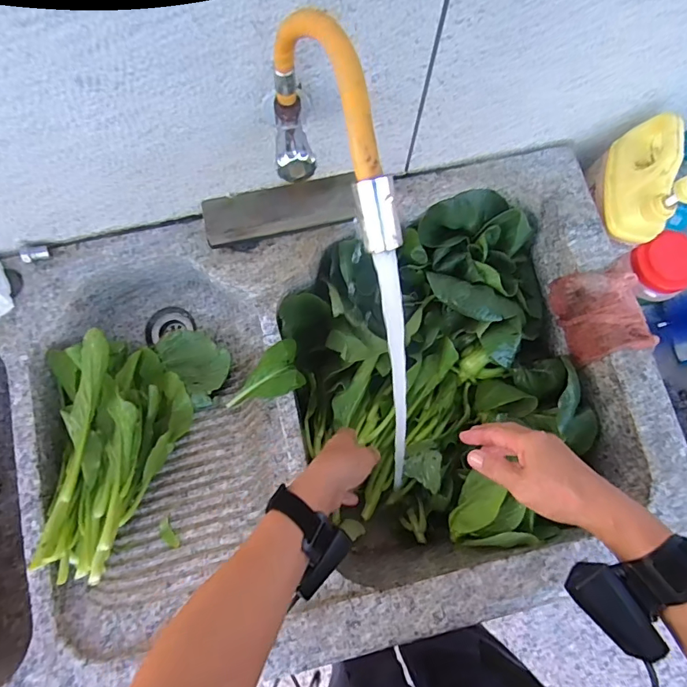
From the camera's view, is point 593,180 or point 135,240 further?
point 593,180

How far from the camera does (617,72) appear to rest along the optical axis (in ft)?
1.65

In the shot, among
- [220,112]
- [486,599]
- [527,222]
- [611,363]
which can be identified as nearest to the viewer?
[220,112]

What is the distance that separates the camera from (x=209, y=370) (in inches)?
24.19

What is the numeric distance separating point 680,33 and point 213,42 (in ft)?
1.52

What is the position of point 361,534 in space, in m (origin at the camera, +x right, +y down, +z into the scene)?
(0.027, 0.282, 0.661)

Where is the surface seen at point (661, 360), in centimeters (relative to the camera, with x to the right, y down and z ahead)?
(49.5, 2.8, 70.4)

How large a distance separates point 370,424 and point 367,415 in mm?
14

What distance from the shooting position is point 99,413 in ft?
1.75

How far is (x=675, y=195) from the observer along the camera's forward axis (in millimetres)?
516

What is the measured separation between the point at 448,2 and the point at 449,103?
0.12m

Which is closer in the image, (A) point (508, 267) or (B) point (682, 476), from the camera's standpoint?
(B) point (682, 476)

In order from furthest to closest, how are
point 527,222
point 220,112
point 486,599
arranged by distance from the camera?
point 527,222, point 486,599, point 220,112

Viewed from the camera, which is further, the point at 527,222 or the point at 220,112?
the point at 527,222

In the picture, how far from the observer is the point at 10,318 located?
54.6cm

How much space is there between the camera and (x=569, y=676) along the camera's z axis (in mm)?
1119

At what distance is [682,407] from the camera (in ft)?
2.21

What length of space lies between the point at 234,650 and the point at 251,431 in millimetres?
301

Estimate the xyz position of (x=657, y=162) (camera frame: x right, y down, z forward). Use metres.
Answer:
(0.384, -0.221, 0.558)

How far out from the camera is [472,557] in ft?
1.73

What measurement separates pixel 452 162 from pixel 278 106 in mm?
282

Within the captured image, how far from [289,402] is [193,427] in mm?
134

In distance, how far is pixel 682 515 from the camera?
506 millimetres
